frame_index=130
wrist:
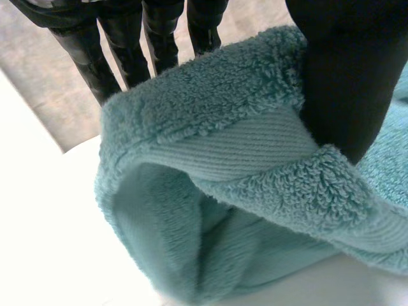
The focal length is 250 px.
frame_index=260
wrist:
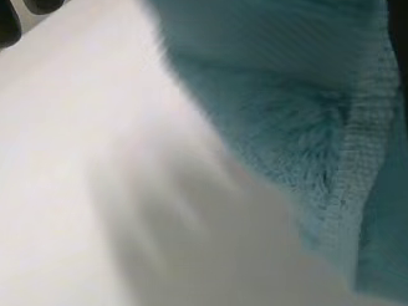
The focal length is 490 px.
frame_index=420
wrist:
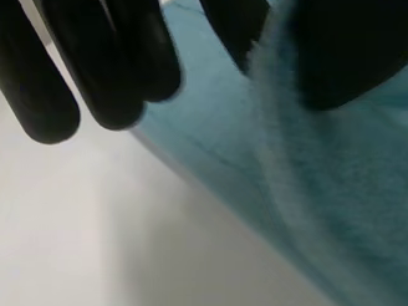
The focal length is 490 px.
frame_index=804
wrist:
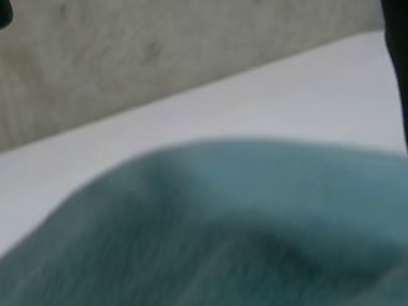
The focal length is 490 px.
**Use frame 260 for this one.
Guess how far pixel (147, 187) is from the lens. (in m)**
Approximately 0.285 m

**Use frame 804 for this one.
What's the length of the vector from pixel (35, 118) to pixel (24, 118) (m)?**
Approximately 0.014 m

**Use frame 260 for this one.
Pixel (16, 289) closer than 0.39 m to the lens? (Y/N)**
Y

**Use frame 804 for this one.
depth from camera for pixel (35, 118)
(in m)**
Approximately 0.616 m

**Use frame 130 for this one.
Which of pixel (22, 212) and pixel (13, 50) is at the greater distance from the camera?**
Pixel (13, 50)

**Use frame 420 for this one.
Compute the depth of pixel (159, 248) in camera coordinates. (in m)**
Approximately 0.218 m

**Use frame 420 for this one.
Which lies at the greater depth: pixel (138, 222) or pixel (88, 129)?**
Pixel (88, 129)

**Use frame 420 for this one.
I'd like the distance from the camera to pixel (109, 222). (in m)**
Approximately 0.251 m

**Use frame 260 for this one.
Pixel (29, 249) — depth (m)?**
Approximately 0.300 m

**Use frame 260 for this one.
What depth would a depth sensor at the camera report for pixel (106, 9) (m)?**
Approximately 0.551 m

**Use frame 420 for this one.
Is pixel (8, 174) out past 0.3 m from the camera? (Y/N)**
Y

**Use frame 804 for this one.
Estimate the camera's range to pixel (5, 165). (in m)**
Approximately 0.555 m

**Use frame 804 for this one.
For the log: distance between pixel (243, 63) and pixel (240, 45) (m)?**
Approximately 0.030 m

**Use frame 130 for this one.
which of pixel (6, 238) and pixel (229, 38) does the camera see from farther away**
Pixel (229, 38)

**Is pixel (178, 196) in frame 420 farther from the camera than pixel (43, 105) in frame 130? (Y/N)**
N

